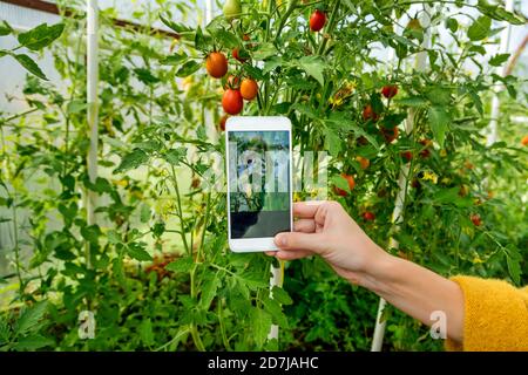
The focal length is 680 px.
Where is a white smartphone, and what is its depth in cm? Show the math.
Pixel: (258, 181)
Edges: (256, 251), (259, 117)
Size in pixels = sqrt((259 - 256)**2 + (251 - 117)**2) = 134 px
Actual size ~ 13.9 cm
Depth = focal length * actual size / size in pixels = 680 * 13.9 / 134 = 70.5 cm
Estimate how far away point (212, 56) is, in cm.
68.9
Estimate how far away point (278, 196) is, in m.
0.711
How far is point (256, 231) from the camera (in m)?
0.706
